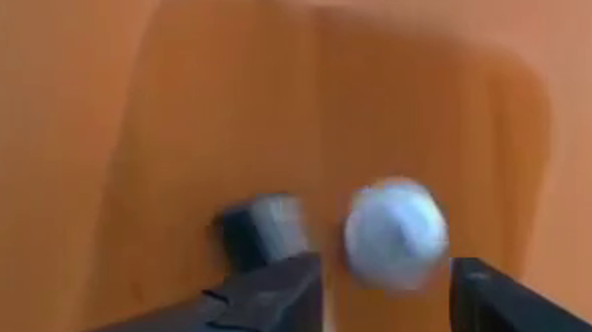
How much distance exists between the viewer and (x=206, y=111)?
6.49 inches

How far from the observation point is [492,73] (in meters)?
0.170

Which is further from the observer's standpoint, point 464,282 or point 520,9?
point 520,9

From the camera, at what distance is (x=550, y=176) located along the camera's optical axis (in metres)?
0.170

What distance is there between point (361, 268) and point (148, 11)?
0.271ft

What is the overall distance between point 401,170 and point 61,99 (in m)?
0.086

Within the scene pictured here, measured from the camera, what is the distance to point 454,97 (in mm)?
169

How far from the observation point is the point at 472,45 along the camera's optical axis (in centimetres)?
16.9

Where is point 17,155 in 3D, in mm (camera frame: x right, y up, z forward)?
(-67, 2, 163)

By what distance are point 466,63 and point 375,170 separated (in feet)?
0.121

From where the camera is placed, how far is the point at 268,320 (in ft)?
0.260

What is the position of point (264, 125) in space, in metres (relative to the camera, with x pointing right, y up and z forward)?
(-0.008, 0.010, 0.166)

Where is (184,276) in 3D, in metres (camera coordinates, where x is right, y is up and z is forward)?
(-0.027, -0.027, 0.164)

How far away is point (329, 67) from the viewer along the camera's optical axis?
16.7 centimetres

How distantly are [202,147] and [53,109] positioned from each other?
0.122 feet

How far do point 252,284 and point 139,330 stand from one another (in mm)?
21

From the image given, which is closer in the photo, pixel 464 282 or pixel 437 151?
pixel 464 282

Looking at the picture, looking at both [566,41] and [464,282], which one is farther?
[566,41]

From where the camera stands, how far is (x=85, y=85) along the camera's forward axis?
6.44 inches

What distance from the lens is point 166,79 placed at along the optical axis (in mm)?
165
